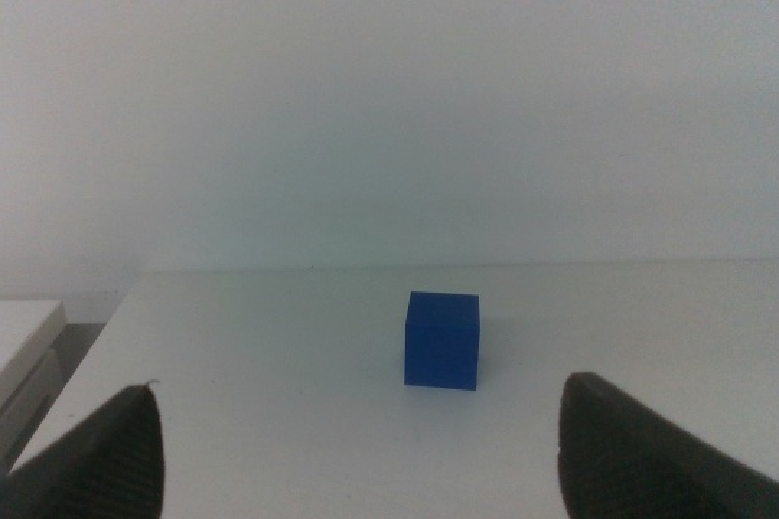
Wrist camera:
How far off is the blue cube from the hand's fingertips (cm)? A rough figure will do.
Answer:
34 cm
